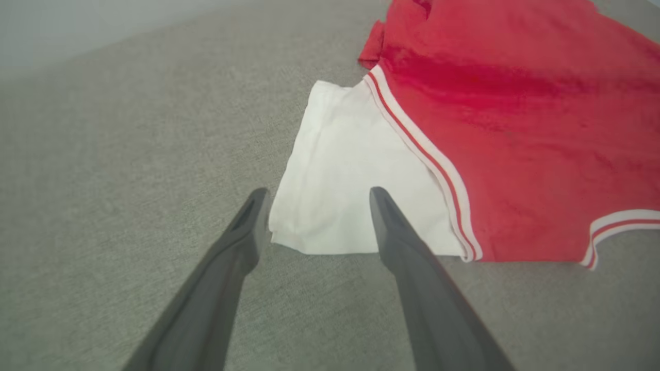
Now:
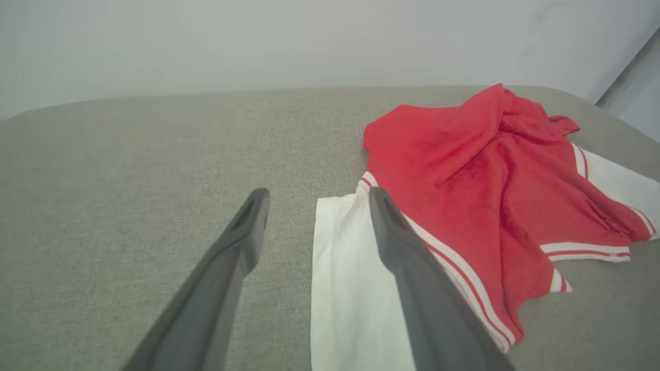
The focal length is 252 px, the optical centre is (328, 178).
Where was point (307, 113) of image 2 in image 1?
[220, 64]
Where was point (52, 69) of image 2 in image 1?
out of view
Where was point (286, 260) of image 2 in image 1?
[235, 318]
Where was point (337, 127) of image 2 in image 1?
[266, 79]
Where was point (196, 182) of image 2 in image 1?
[88, 231]
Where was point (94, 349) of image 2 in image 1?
out of view
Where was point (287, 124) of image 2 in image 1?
[194, 92]
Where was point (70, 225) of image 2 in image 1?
out of view
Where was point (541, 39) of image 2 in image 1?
out of view
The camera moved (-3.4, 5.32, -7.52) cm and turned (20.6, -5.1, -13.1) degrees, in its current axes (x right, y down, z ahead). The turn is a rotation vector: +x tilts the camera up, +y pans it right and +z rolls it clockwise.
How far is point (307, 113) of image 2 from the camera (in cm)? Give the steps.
Same point in image 1: (220, 64)
Lens distortion: small
With the camera's turn undone = (220, 64) rotated by (-20.6, 5.1, 13.1) degrees = (270, 147)
Shift in x = 270 − 307 = -37 px
Pixels from centre = 270 − 328 = -58 px
Depth = (focal length × move right − pixels from centre × move ahead) / shift = (252 × (-3.4) − (-58) × (-7.52)) / (-37) = (-856.8 − 436.16) / (-37) = -1292.96 / (-37) = 34.9 cm
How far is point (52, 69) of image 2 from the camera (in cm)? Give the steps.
Same point in image 1: out of view, so can't triangulate
Depth ≈ 45.9 cm
